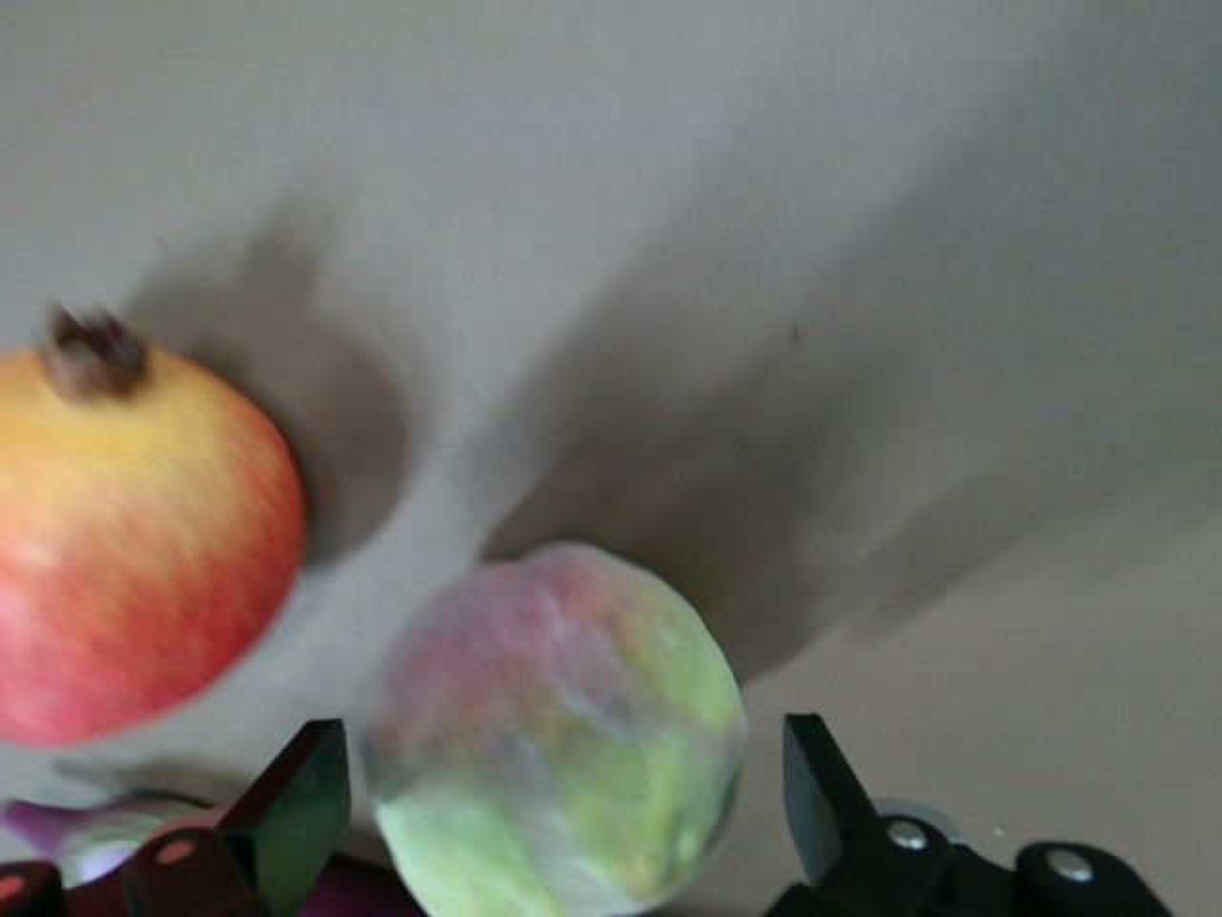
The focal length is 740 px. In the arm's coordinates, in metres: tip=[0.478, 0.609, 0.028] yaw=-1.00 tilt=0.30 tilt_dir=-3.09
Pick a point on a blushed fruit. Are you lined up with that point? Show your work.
Blushed fruit: at (558, 726)
Going straight down, the gripper lands at: (567, 730)
Gap right in the image ~ 0.005 m
Gap up in the image ~ 0.026 m
Image right, in the arm's axes = (cos(yaw), sin(yaw)) = (cos(-1.00), sin(-1.00)) = (0.540, -0.841)
Image up, in the arm's axes = (-sin(yaw), cos(yaw)) = (0.841, 0.540)
Move = gap right * image right + gap up * image up = 0.005 * (0.540, -0.841) + 0.026 * (0.841, 0.540) = (0.025, 0.010) m
Target = tip + move = (0.478, 0.609) + (0.025, 0.010) = (0.503, 0.619) m
Length of the move = sqrt(0.025**2 + 0.010**2) = 0.027 m
Lined up (within 0.02 m)? 0.027 >= 0.02, so no
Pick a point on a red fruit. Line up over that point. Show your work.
Red fruit: at (134, 545)
Going straight down, the gripper lands at: (567, 730)
Gap right in the image ~ -0.066 m
Gap up in the image ~ 0.059 m
Image right, in the arm's axes = (cos(yaw), sin(yaw)) = (cos(-1.00), sin(-1.00)) = (0.540, -0.841)
Image up, in the arm's axes = (-sin(yaw), cos(yaw)) = (0.841, 0.540)
Move = gap right * image right + gap up * image up = -0.066 * (0.540, -0.841) + 0.059 * (0.841, 0.540) = (0.014, 0.087) m
Target = tip + move = (0.478, 0.609) + (0.014, 0.087) = (0.492, 0.696) m
Length of the move = sqrt(0.014**2 + 0.087**2) = 0.088 m
Already lined up (within 0.02 m)? 0.088 >= 0.02, so no
